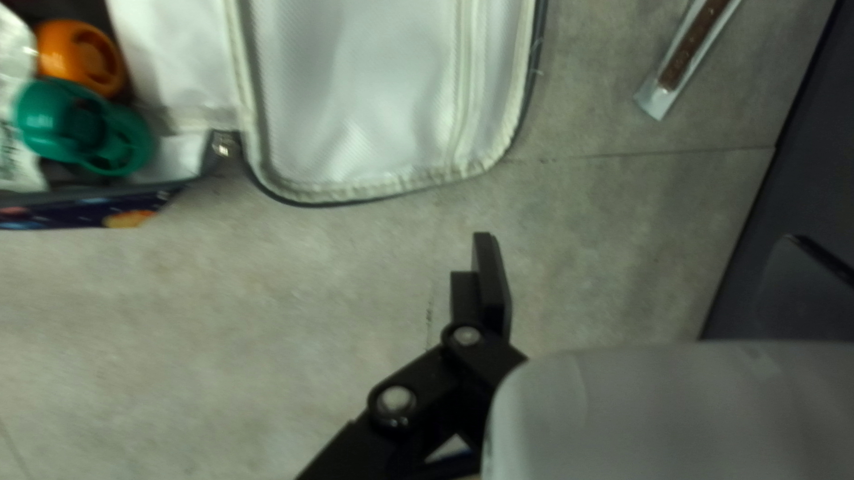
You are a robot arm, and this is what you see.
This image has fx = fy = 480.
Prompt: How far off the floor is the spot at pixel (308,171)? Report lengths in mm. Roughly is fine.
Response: About 34 mm.

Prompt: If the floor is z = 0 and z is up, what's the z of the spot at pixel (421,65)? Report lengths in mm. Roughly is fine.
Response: About 25 mm.

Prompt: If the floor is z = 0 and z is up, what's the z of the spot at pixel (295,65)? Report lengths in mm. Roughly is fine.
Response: About 43 mm.

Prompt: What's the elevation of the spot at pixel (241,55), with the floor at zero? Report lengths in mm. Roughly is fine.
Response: About 53 mm.

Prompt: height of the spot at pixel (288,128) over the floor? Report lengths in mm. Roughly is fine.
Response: About 42 mm.

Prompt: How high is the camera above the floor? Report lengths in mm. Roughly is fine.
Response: About 295 mm.

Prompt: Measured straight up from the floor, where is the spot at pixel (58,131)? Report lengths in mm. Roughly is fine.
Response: About 88 mm.

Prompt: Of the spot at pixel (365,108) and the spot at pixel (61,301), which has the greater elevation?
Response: The spot at pixel (365,108).

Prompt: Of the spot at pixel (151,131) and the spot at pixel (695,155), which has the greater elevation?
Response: The spot at pixel (151,131).

